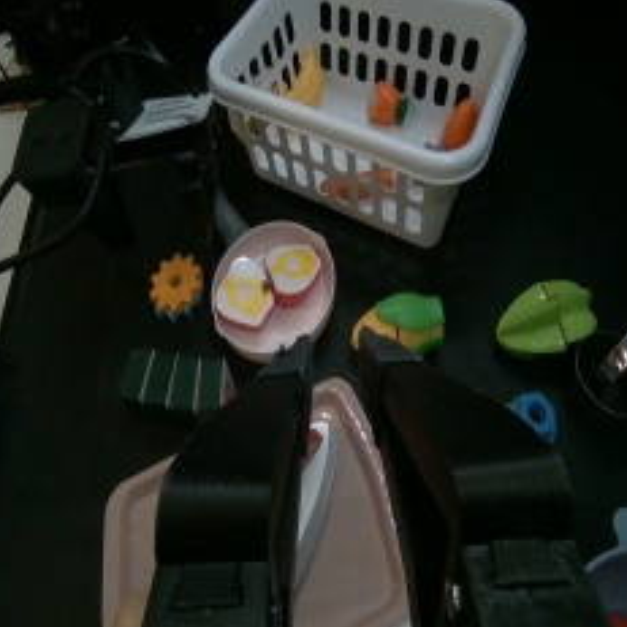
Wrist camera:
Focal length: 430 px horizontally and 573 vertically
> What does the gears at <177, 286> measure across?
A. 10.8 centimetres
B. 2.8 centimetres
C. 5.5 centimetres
C
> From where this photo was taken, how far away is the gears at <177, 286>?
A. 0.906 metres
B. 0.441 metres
B
